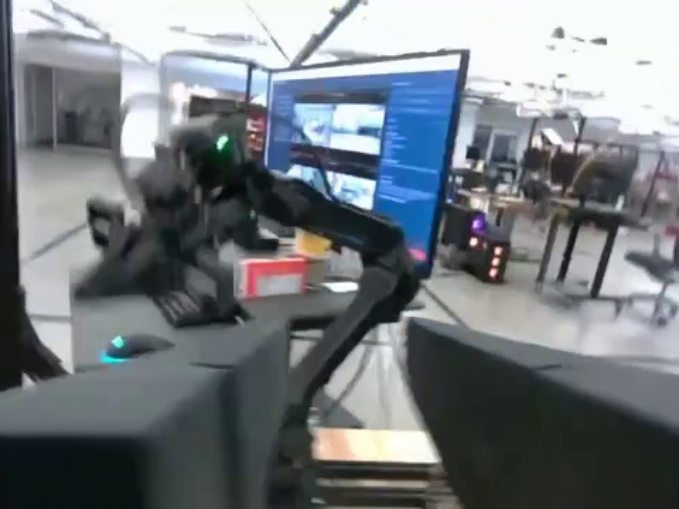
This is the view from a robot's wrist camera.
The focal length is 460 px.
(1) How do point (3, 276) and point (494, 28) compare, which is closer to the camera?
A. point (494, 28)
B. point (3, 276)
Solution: B.
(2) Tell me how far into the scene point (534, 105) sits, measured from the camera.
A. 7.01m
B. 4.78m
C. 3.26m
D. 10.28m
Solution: B.
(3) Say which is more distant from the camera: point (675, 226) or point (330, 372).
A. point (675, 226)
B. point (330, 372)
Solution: A.
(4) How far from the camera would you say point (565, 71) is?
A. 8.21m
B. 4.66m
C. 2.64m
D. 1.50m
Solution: B.
